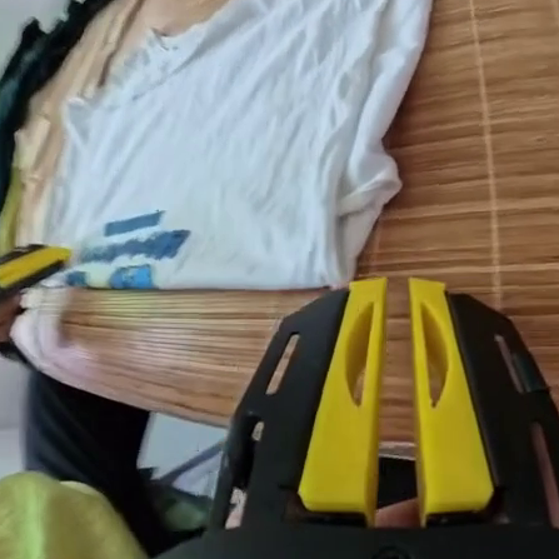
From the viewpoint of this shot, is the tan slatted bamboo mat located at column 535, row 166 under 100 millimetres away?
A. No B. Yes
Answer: A
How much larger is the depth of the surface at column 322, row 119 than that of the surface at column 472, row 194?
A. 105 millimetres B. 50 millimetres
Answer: A
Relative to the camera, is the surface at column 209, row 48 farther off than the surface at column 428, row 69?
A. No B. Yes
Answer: B
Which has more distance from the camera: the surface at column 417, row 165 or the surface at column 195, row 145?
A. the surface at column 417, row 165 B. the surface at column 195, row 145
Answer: B
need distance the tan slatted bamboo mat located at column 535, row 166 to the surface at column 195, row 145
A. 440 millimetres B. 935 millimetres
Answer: A
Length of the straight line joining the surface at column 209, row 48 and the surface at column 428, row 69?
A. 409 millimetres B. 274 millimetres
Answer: A
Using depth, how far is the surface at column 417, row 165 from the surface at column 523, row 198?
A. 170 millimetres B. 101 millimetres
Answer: B
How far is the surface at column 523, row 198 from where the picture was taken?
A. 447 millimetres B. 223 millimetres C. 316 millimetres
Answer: B
